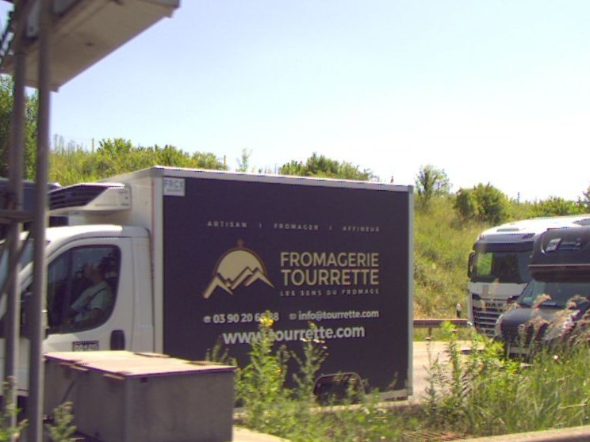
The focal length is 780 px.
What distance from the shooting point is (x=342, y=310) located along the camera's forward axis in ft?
26.0

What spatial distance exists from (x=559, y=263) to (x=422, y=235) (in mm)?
11183

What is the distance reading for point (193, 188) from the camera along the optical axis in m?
6.93

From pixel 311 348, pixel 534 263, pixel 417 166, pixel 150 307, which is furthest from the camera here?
pixel 417 166

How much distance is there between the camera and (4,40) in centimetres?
340

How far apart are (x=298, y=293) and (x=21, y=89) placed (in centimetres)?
480

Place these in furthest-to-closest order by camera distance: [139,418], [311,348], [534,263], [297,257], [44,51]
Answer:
[534,263], [297,257], [311,348], [44,51], [139,418]

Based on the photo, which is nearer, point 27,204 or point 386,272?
point 27,204

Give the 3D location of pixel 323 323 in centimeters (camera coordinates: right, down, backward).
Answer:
(26, 99, -779)

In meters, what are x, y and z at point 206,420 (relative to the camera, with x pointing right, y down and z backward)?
(-0.37, 0.80, -3.20)

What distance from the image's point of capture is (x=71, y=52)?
3.58 metres

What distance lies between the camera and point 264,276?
24.2ft

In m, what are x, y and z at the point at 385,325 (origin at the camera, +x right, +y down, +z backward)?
(0.94, 1.08, -8.45)

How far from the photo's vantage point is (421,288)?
28.6 ft

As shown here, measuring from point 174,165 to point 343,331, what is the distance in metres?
2.43

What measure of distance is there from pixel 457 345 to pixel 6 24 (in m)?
3.98

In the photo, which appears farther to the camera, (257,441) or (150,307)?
(150,307)

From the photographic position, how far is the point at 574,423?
4726 mm

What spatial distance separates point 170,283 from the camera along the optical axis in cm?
675

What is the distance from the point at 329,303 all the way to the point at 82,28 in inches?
193

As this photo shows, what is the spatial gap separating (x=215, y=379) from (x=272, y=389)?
0.78 metres

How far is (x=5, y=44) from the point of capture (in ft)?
11.2

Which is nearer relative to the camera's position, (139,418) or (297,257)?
(139,418)
